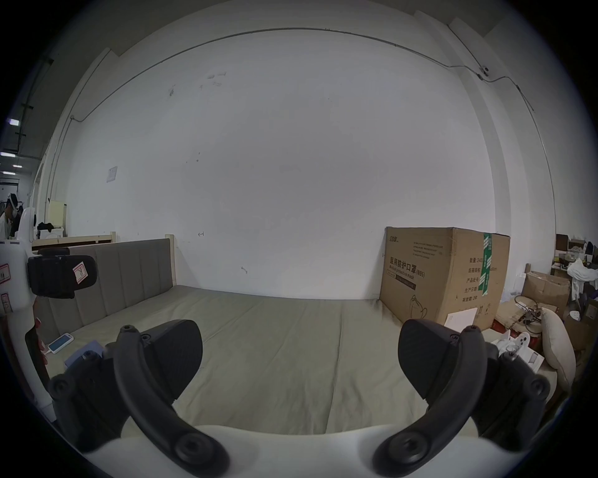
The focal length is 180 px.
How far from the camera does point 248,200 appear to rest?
110.3 centimetres

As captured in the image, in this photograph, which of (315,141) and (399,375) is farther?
(315,141)

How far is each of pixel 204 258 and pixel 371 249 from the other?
114.5cm

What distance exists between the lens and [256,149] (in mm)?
1084

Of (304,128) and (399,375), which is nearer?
(399,375)

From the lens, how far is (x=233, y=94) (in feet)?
3.481

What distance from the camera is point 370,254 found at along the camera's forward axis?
110.8 cm

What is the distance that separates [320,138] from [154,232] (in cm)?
146.9

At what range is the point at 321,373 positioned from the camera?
44.9 cm

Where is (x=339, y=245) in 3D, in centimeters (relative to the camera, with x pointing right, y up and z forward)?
(26.2, -4.1, 110.8)

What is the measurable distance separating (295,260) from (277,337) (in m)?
0.540

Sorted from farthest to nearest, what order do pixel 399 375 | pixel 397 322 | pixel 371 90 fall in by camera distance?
pixel 371 90
pixel 397 322
pixel 399 375

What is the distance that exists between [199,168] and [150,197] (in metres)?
0.547

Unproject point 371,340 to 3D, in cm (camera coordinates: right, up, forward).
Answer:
(30.5, -42.5, 62.3)

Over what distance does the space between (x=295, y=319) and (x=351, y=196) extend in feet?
2.647

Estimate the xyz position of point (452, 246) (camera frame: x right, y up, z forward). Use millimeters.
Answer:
(562, -27, 489)

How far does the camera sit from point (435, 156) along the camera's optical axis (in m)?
1.037

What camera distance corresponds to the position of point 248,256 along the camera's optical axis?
112.2 cm

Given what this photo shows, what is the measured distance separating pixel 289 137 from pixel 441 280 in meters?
1.186

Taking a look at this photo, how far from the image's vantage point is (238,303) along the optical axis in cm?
94.9

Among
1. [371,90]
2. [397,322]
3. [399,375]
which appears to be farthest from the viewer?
[371,90]

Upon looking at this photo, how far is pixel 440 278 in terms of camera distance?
1.766 feet

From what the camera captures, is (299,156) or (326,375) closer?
(326,375)
